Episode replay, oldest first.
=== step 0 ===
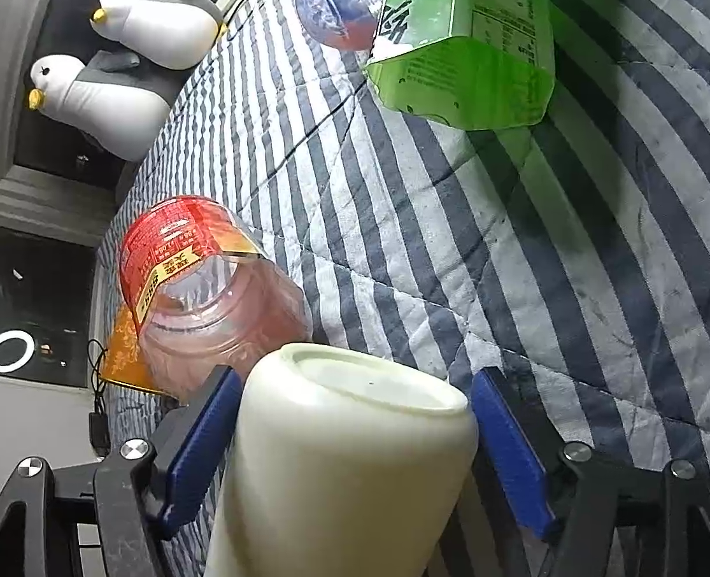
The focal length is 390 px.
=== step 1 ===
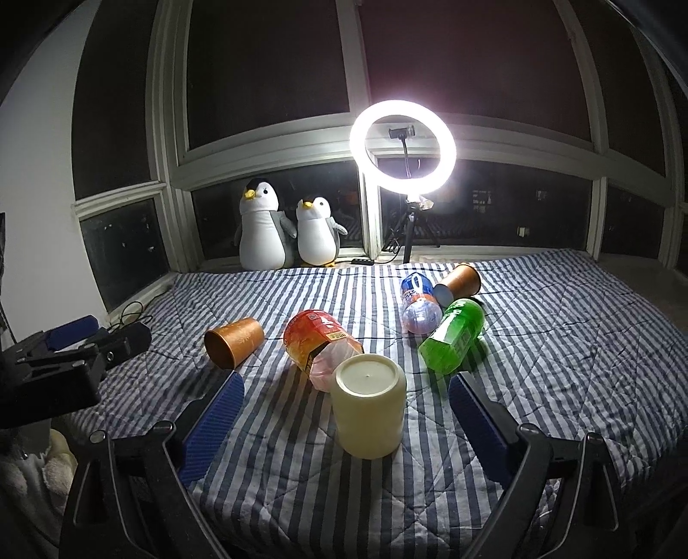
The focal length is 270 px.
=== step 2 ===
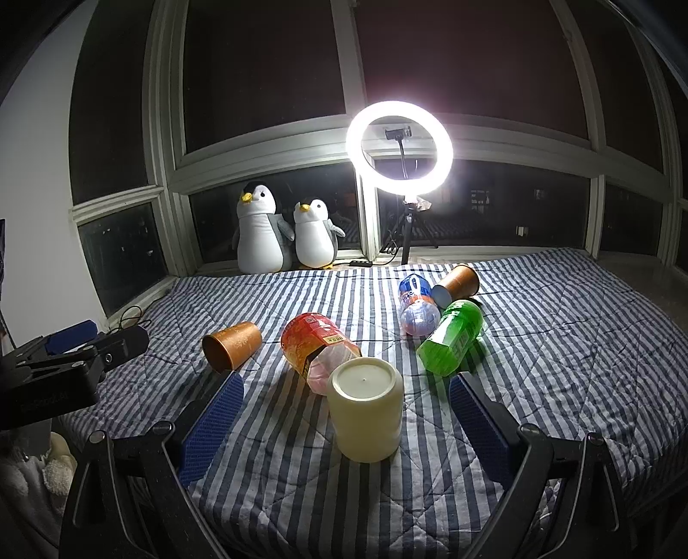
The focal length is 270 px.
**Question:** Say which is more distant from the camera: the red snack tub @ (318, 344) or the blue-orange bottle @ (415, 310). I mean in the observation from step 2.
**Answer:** Looking at the red snack tub @ (318, 344) and the blue-orange bottle @ (415, 310), the one further back is the blue-orange bottle.

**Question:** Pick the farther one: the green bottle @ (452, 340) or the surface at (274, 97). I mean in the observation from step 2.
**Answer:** Of the pair the green bottle @ (452, 340) and the surface at (274, 97), the one farther out is the surface at (274, 97).

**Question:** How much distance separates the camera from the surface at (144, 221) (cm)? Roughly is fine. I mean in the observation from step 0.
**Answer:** The camera's distance to the surface at (144, 221) comes out to 19 cm.

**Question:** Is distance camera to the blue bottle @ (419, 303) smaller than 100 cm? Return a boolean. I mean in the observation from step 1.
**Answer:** True

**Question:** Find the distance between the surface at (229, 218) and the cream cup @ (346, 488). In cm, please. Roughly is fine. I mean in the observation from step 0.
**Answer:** The direct distance between the surface at (229, 218) and the cream cup @ (346, 488) works out to 15 cm.

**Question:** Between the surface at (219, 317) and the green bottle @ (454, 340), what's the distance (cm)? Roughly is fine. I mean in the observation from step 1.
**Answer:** Measured point to point, the surface at (219, 317) and the green bottle @ (454, 340) are 48 cm apart.

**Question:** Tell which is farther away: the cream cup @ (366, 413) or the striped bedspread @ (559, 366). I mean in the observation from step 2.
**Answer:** Of the cream cup @ (366, 413) and the striped bedspread @ (559, 366), the camera is farther from the striped bedspread.

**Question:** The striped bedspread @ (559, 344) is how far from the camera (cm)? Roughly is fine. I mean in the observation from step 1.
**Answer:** From where the picture was taken, the striped bedspread @ (559, 344) is about 34 cm away.

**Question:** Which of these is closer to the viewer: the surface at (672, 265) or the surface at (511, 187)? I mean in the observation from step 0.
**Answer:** From the camera's viewpoint, the closer of the surface at (672, 265) and the surface at (511, 187) is the surface at (672, 265).

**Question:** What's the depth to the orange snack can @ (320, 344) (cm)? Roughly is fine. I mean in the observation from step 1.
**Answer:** The camera's distance to the orange snack can @ (320, 344) comes out to 31 cm.

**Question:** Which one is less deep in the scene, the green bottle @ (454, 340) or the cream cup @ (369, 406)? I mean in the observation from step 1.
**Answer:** Comparing the green bottle @ (454, 340) with the cream cup @ (369, 406), the nearer to the camera is the cream cup.

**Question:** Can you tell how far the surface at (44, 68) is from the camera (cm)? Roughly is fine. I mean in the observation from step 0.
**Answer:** The surface at (44, 68) lies at roughly 39 cm from the camera.

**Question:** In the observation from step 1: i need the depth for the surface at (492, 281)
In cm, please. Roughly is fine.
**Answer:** In camera coordinates, the surface at (492, 281) has a depth of 58 cm.

